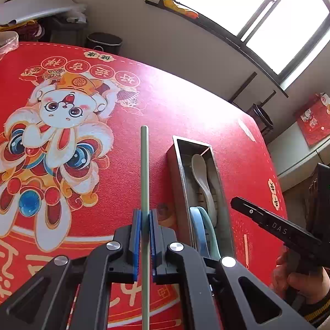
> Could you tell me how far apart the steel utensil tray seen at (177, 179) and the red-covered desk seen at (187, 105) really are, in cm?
27.8 centimeters
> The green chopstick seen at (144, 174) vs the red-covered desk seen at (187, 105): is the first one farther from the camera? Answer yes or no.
No
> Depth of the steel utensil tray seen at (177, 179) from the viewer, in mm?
290 millimeters
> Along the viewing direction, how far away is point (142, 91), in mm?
413 millimeters
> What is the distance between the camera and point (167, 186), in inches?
11.9 inches
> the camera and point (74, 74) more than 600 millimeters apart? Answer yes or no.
No
